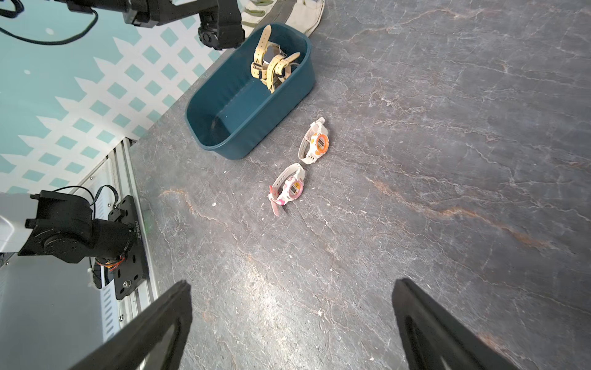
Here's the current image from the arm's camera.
**Question:** Is the gripper's aim off the orange-faced watch near column 316, row 142 by no more than 0.82 inches? (Y/N)
**Answer:** N

**Question:** How far past the fingertips, in the pointing direction, is the orange-faced watch near column 316, row 142? Tell me briefly.
**Answer:** About 9.1 inches along the axis.

